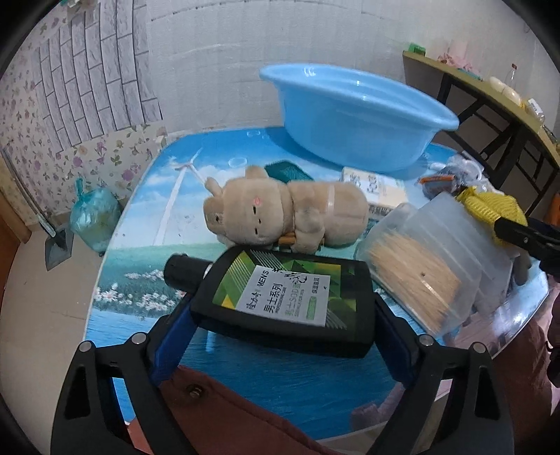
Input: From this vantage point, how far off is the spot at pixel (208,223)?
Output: 140 mm
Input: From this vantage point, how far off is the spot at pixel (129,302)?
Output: 124 mm
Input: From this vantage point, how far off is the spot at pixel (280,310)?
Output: 91 mm
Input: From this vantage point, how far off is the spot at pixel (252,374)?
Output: 102 mm
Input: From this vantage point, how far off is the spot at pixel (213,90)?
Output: 583 mm
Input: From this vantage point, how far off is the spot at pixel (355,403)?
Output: 89 mm
